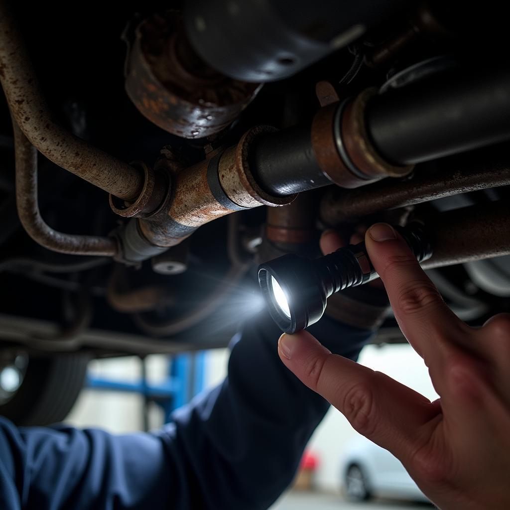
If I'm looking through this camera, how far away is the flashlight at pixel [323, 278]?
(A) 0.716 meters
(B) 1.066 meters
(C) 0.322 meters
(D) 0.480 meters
(C)
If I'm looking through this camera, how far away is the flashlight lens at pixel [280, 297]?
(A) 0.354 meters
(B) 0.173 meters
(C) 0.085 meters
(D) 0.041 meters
(A)
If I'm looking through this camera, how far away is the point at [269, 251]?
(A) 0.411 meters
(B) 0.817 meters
(A)
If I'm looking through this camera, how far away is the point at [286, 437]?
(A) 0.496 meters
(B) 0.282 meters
(A)
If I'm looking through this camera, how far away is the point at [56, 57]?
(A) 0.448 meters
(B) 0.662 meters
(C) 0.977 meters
(A)
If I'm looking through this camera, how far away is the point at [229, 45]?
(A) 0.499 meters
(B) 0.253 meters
(B)
